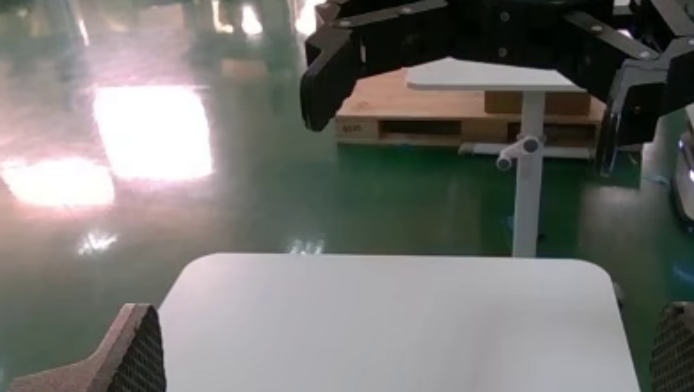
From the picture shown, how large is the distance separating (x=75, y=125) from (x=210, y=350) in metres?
2.79

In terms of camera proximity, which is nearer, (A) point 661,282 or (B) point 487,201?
(A) point 661,282

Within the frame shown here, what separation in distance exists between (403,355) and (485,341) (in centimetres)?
9.9

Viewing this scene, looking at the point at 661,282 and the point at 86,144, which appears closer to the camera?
the point at 661,282

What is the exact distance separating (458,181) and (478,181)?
0.08m

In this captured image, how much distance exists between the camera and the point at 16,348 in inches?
82.28

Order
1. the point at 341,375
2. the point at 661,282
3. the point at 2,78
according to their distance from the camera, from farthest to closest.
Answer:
the point at 2,78 → the point at 661,282 → the point at 341,375

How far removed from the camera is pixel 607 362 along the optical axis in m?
0.84

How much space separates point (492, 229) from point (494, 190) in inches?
11.31

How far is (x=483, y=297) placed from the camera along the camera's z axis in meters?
0.95

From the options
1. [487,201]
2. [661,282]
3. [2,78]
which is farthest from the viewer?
[2,78]

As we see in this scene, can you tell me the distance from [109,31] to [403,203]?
2486 mm

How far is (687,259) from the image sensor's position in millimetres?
2219

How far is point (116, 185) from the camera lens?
2.92 metres

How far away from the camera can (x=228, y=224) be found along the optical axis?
8.820 feet

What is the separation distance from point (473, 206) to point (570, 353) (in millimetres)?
1982

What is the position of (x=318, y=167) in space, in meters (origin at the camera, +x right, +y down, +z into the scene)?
(-0.112, -0.105, 3.082)

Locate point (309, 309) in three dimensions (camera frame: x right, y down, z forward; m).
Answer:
(-0.044, 0.136, 0.912)

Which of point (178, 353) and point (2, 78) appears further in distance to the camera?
point (2, 78)

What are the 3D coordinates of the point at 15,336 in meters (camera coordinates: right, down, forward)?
(-0.932, 0.394, 2.132)

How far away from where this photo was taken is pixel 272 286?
0.95m

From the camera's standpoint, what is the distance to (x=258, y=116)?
3.51 m

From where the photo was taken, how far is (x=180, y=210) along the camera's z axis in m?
2.77
